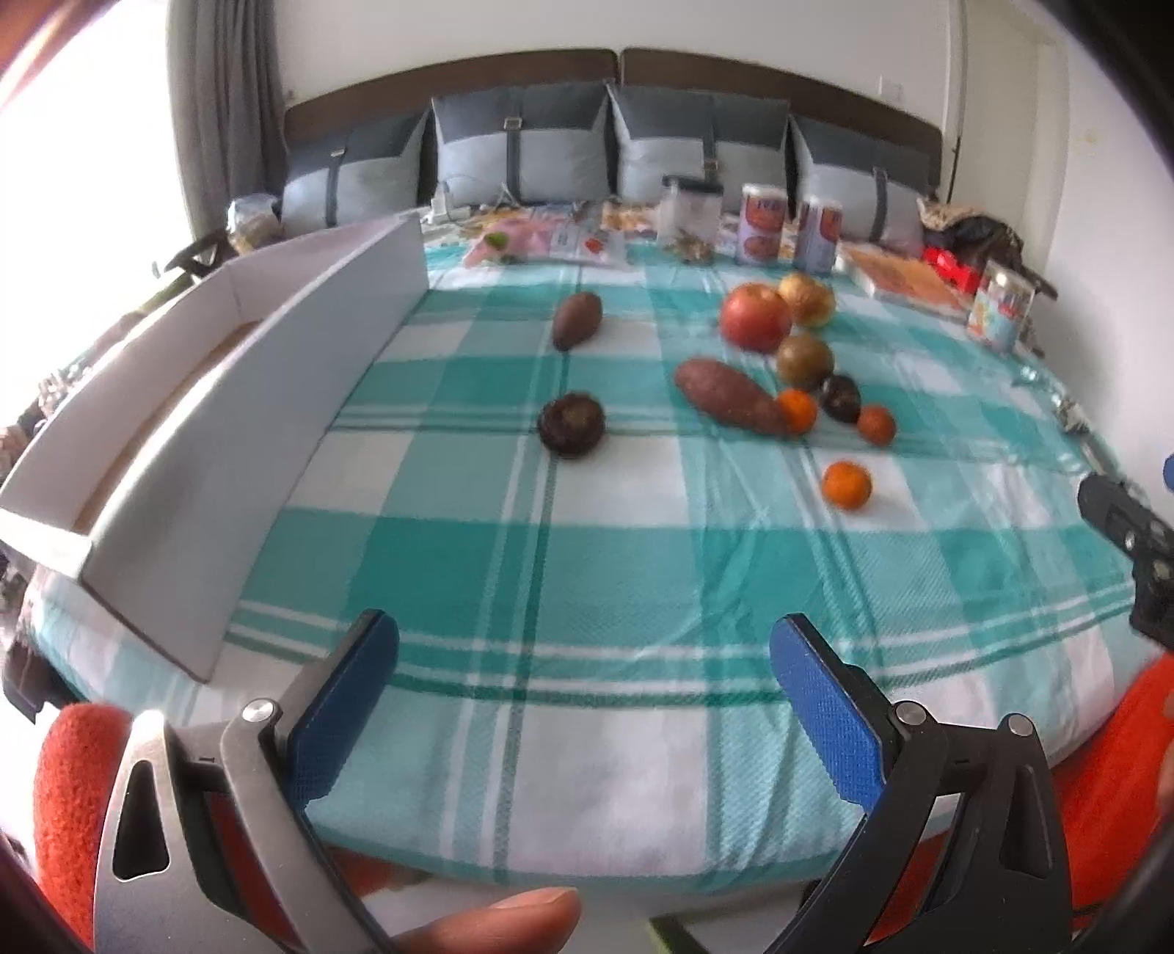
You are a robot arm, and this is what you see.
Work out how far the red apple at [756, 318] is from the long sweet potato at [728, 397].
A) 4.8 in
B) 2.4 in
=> A
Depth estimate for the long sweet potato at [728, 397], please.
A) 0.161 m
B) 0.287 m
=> B
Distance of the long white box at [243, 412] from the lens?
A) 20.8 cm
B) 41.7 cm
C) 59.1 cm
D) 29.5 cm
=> A
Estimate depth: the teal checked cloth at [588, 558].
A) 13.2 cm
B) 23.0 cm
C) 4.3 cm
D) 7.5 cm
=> B
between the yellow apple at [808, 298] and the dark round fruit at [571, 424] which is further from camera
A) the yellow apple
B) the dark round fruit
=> A
